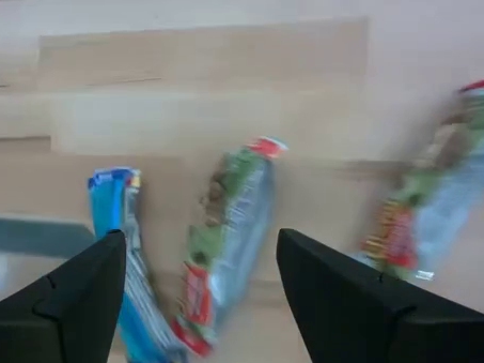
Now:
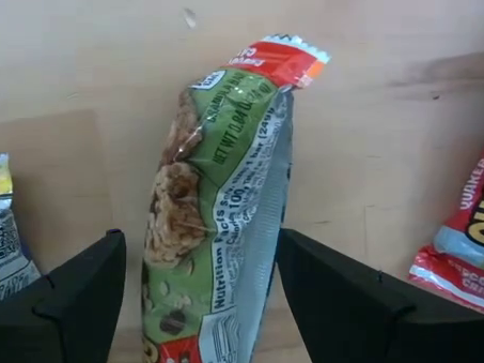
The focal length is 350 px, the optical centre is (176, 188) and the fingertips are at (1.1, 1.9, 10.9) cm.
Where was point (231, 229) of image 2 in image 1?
[234, 221]
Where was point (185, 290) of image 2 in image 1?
[207, 243]
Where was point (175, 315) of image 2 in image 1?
[199, 254]
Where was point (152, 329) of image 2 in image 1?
[186, 257]
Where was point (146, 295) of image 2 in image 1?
[190, 241]
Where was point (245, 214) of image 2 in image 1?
[243, 215]
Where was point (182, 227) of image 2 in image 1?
[211, 212]
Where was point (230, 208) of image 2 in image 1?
[235, 210]
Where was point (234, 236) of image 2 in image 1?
[235, 223]
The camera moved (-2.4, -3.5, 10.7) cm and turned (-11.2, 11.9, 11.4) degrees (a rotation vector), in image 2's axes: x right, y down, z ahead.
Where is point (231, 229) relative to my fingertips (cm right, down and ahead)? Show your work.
In image 1: (234, 221)
Lens distortion: small
Corrected for the turn = (234, 221) rotated by (11.2, -11.9, -11.4) degrees = (160, 148)
Shift in y = 148 - 229 = -81 px
Pixels from centre = 148 - 188 = -40 px
Depth = (focal length · move down - pixels from centre · move ahead) / shift = (350 · (-3.5) - (-40) · 10.7) / (-81) = (-1225 - (-428)) / (-81) = -797 / (-81) = 9.8 cm
Right of the camera = (x - centre x) · depth / focal length = (231 - 176) · 9.8 / 350 = 1.5 cm
Down from the camera = (y - centre y) · depth / focal length = (229 - 188) · 9.8 / 350 = 1.1 cm
Offset = (right, down, depth) - fingertips = (1.5, 1.1, 9.8) - (1.1, 1.9, 10.9) = (0.4, -0.8, -1.1) cm
Would the fingertips close on that exact spot? maybe
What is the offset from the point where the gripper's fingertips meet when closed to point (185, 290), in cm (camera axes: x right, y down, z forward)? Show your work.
In image 1: (207, 243)
Lens distortion: small
Corrected for the turn = (207, 243) rotated by (11.2, -11.9, -11.4) degrees = (138, 174)
Shift in y = 174 - 290 = -116 px
Pixels from centre = 174 - 188 = -14 px
Depth = (focal length · move down - pixels from centre · move ahead) / shift = (350 · (-3.5) - (-14) · 10.7) / (-116) = (-1225 - (-149.8)) / (-116) = -1075.2 / (-116) = 9.3 cm
Right of the camera = (x - centre x) · depth / focal length = (185 - 176) · 9.3 / 350 = 0.2 cm
Down from the camera = (y - centre y) · depth / focal length = (290 - 188) · 9.3 / 350 = 2.7 cm
Offset = (right, down, depth) - fingertips = (0.2, 2.7, 9.3) - (1.1, 1.9, 10.9) = (-0.9, 0.8, -1.6) cm
Would the fingertips close on that exact spot? yes
